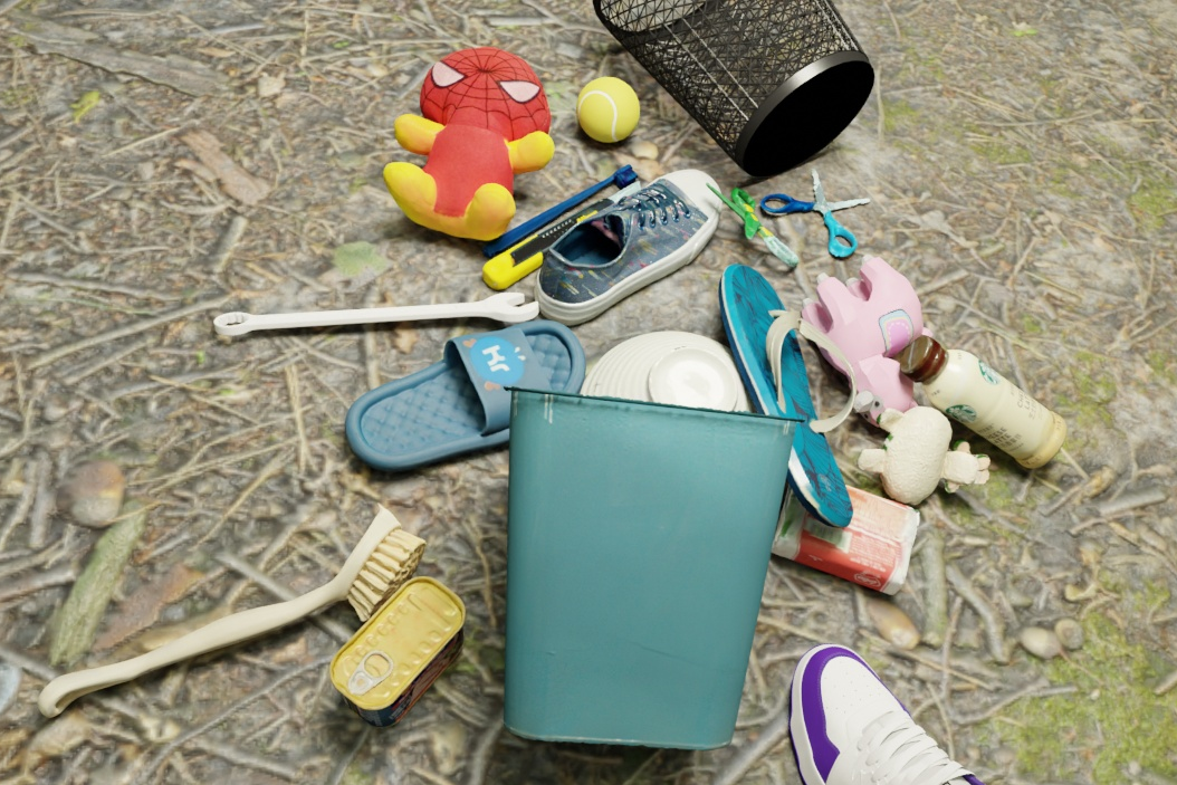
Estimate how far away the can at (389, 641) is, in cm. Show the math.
Opposite edges: (456, 594), (352, 707)
Actual size across the line of sight ≈ 11.1 cm
Apparent size = √((456 − 352)² + (707 − 594)²) = 154 px
Focal length ≈ 1020 px
Distance = focal length × actual size / apparent size = 1020 × 11.1 / 154 = 73.5 cm
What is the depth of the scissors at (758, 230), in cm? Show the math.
Opposite edges: (708, 183), (797, 265)
Actual size across the line of sight ≈ 12.0 cm
Apparent size = √((797 − 708)² + (265 − 183)²) = 121 px
Distance = focal length × actual size / apparent size = 1020 × 12.0 / 121 = 101.2 cm
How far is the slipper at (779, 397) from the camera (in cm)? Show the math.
Opposite edges: (744, 264), (830, 526)
Actual size across the line of sight ≈ 23.7 cm
Apparent size = √((830 − 744)² + (526 − 264)²) = 276 px
Distance = focal length × actual size / apparent size = 1020 × 23.7 / 276 = 87.6 cm
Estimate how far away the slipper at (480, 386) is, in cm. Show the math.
Opposite edges: (345, 427), (584, 363)
Actual size across the line of sight ≈ 20.8 cm
Apparent size = √((584 − 345)² + (427 − 363)²) = 247 px
Distance = focal length × actual size / apparent size = 1020 × 20.8 / 247 = 85.9 cm
